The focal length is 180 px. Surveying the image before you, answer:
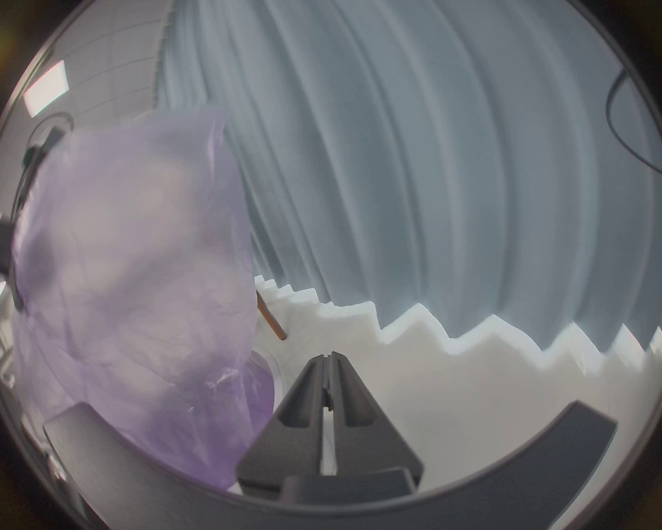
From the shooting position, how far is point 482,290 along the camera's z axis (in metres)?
0.272

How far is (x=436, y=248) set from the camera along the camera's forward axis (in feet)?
1.032

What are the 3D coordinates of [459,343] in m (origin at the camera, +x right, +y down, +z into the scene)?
(0.296, 0.176, 0.335)

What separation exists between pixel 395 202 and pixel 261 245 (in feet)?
1.923

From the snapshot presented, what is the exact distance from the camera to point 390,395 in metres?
0.301

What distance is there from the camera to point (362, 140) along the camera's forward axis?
0.982 feet

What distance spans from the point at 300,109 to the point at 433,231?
0.425 m

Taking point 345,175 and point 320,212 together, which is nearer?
point 345,175

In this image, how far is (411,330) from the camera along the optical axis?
1.404 feet

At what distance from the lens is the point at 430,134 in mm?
203

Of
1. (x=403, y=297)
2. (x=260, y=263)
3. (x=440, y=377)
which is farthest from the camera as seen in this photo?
(x=260, y=263)

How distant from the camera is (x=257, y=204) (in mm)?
601

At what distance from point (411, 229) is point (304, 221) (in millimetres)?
270

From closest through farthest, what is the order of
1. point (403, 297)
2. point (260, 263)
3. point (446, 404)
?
point (446, 404) → point (403, 297) → point (260, 263)

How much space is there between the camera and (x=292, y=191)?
1.435ft

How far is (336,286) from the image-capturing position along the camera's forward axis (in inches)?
21.51

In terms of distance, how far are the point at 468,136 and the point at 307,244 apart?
1.452ft

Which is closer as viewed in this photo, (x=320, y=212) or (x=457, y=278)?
(x=457, y=278)

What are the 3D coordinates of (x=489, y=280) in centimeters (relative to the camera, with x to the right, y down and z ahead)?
(30.0, 2.5, 26.5)

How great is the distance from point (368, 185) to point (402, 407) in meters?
0.434

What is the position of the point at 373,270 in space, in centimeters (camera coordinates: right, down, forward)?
(9.2, 0.7, 36.8)

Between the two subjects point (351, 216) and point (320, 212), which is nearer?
point (351, 216)

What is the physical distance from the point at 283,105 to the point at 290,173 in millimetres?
184
